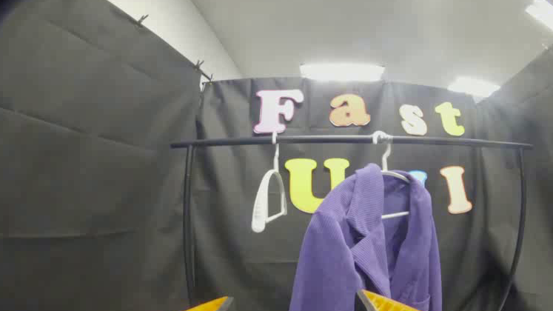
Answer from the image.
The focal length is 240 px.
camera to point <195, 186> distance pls About 113.9 centimeters.
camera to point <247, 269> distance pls About 96.5 centimeters.
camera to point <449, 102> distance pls About 128.2 centimeters.
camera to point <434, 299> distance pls About 41.2 centimeters.
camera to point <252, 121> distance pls About 134.8 centimeters.
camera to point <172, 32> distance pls About 140.0 centimeters.
